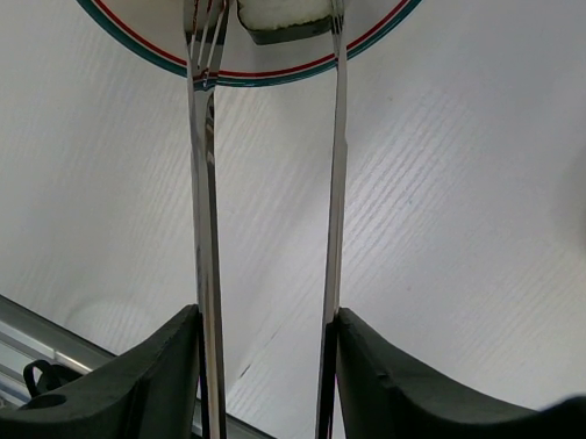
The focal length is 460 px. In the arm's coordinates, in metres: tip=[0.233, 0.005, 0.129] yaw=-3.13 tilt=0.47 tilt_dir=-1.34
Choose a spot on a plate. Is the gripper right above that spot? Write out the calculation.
Plate: pixel (143, 22)
Where the gripper would land: (297, 209)
Error right in the picture ~ -0.074 m
Error up in the picture ~ 0.095 m
Picture right, in the arm's axes = (cos(yaw), sin(yaw)) = (cos(-3.13), sin(-3.13)) = (-1.000, -0.012)
Picture up, in the arm's axes = (-sin(yaw), cos(yaw)) = (0.012, -1.000)
Move = error right * picture right + error up * picture up = -0.074 * (-1.000, -0.012) + 0.095 * (0.012, -1.000) = (0.075, -0.094) m
New position = tip + move = (0.233, 0.005) + (0.075, -0.094) = (0.308, -0.089) m
Distance to move = sqrt(0.075**2 + (-0.094)**2) = 0.120 m
Lined up (within 0.02 m)? 0.120 >= 0.02, so no
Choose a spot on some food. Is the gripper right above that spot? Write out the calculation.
Food: pixel (280, 8)
Where the gripper would land: (297, 209)
Error right in the picture ~ -0.008 m
Error up in the picture ~ 0.099 m
Picture right, in the arm's axes = (cos(yaw), sin(yaw)) = (cos(-3.13), sin(-3.13)) = (-1.000, -0.012)
Picture up, in the arm's axes = (-sin(yaw), cos(yaw)) = (0.012, -1.000)
Move = error right * picture right + error up * picture up = -0.008 * (-1.000, -0.012) + 0.099 * (0.012, -1.000) = (0.009, -0.099) m
New position = tip + move = (0.233, 0.005) + (0.009, -0.099) = (0.242, -0.094) m
Distance to move = sqrt(0.009**2 + (-0.099)**2) = 0.099 m
Lined up (within 0.02 m)? 0.099 >= 0.02, so no
